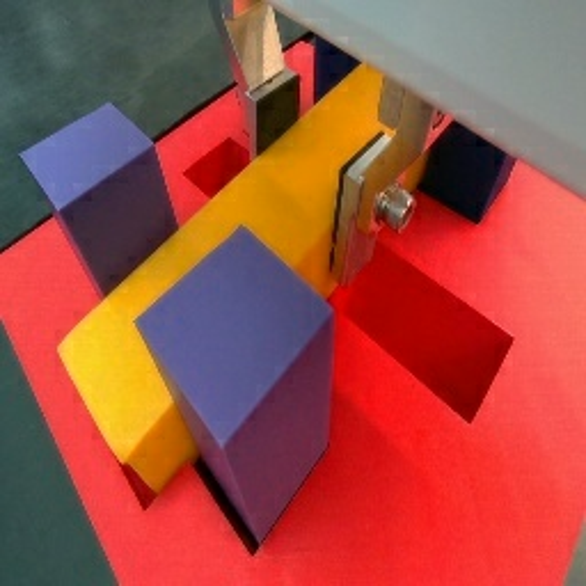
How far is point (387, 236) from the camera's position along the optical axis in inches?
6.25

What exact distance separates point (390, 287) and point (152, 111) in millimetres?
249

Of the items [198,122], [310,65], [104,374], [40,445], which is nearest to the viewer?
[104,374]

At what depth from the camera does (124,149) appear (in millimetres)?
107

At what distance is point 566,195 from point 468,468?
4.62 inches

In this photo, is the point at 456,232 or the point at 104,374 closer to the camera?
the point at 104,374

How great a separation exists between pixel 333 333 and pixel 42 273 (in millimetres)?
152

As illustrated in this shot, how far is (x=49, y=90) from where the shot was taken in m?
0.274

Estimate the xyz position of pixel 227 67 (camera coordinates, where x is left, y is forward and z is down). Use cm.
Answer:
(5.7, 34.6, -16.6)

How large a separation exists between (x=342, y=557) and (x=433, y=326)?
8.6cm

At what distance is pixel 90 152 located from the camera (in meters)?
0.108

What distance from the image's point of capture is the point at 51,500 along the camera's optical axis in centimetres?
16.8

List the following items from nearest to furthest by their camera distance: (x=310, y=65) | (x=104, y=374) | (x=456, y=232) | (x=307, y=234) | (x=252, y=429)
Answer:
(x=252, y=429) → (x=104, y=374) → (x=307, y=234) → (x=456, y=232) → (x=310, y=65)

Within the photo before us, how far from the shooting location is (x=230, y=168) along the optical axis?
8.66 inches

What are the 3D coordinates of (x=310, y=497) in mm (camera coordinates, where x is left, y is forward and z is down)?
(-7, 108, 46)

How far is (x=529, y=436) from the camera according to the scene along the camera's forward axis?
112 mm

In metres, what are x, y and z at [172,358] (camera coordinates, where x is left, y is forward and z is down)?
(0.023, 0.072, 0.009)

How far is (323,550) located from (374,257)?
9.7cm

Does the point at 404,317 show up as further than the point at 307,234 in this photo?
Yes

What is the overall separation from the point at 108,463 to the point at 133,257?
52 millimetres

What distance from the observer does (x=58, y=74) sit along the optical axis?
0.277 metres

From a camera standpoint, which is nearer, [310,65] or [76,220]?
[76,220]

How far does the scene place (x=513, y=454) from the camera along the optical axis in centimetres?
10.9
